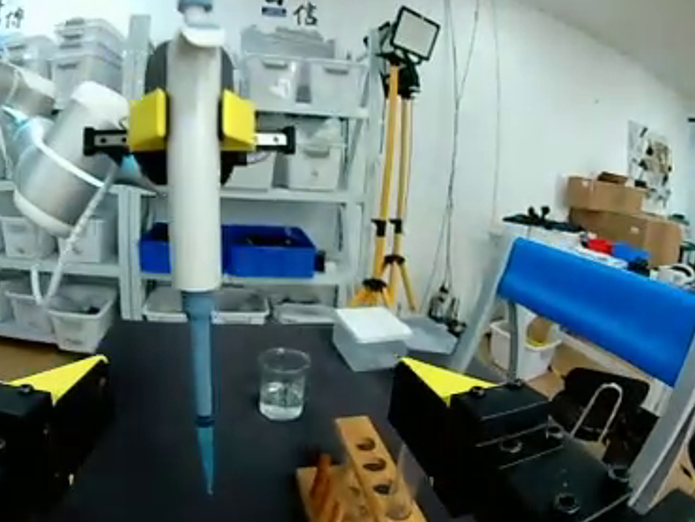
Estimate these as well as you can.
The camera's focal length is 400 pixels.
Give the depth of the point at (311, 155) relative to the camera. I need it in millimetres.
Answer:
1793 millimetres
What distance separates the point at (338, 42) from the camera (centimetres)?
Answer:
227.3 centimetres
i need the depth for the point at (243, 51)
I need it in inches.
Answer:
82.6 inches
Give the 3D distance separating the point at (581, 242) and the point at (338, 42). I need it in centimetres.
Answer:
194.0 centimetres
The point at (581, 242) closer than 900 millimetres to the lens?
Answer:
no
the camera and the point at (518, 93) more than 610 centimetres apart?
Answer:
no
